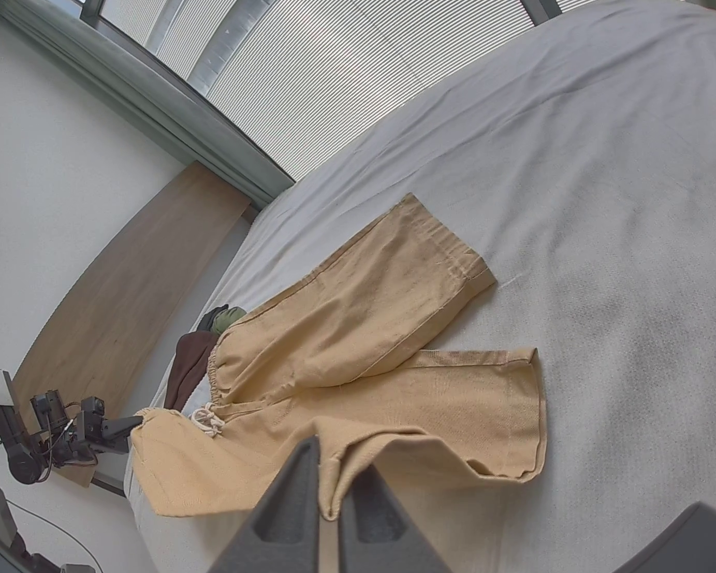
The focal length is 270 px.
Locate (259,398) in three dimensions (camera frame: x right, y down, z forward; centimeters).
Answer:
(-13.6, 15.7, 34.0)

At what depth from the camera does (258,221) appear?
1.27m

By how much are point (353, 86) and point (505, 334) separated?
120.9 cm

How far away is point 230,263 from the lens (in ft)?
3.93

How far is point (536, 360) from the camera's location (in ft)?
0.55

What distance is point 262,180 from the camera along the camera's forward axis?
128.2 cm

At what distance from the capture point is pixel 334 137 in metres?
1.19

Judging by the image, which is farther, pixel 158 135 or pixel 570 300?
pixel 158 135

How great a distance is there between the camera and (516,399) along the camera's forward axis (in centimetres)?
16.4

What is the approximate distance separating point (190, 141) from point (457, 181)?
1.35 m

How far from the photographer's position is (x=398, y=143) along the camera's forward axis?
25.07 inches

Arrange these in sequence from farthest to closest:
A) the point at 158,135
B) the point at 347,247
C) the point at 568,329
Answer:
the point at 158,135
the point at 347,247
the point at 568,329

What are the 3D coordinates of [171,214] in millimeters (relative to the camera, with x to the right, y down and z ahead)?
(-844, -339, 1032)

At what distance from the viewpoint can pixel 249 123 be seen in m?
1.17

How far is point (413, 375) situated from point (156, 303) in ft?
3.48

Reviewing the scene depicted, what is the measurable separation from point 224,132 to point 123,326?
98.7 cm

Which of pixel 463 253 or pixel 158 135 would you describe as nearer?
pixel 463 253

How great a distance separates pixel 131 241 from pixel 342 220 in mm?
946

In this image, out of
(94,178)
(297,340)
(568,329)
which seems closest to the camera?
(568,329)

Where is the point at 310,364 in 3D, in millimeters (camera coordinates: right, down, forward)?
(-53, 89, 292)

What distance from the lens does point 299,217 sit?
31.37 inches

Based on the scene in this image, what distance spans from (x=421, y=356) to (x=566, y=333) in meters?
0.12

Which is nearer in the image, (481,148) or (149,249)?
(481,148)
